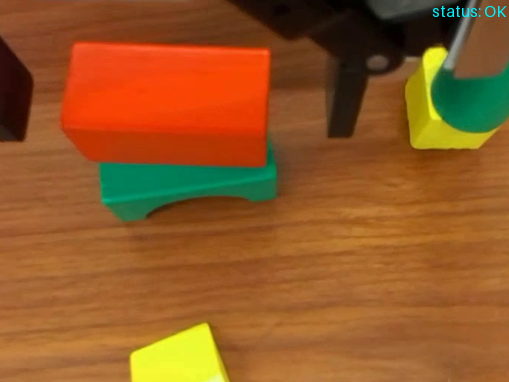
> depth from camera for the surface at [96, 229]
20.8 cm or so.
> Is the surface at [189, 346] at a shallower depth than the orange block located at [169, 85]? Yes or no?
No.
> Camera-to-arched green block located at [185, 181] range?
18.6 cm.
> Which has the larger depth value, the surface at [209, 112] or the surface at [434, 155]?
I'd go with the surface at [434, 155].
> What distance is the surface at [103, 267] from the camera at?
Close to 20.4 cm.
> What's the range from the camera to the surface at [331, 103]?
13.5 cm from the camera.
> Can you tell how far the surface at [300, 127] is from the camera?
Around 21.8 cm.
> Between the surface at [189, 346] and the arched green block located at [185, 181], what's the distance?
Approximately 5.6 cm.
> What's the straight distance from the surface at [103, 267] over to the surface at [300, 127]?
9.3 cm or so.
